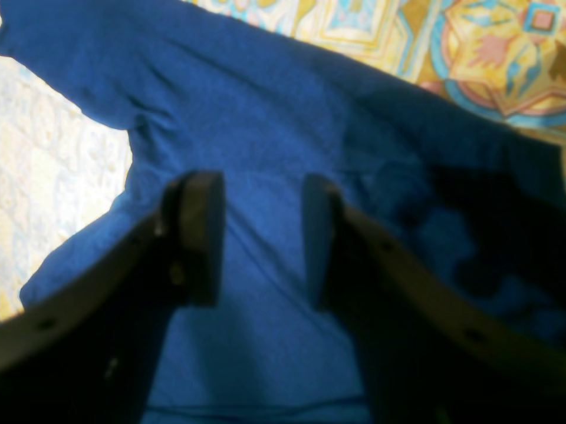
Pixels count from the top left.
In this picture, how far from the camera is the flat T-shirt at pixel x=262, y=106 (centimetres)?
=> 22.9 centimetres from the camera.
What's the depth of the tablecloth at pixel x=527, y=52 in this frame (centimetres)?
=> Around 15.2 centimetres.
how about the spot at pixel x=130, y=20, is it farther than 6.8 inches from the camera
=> Yes
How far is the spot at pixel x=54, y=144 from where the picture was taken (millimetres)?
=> Roughly 435 millimetres from the viewpoint.
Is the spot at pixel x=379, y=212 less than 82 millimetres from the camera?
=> No
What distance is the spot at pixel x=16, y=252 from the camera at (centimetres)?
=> Depth: 56.0 centimetres.
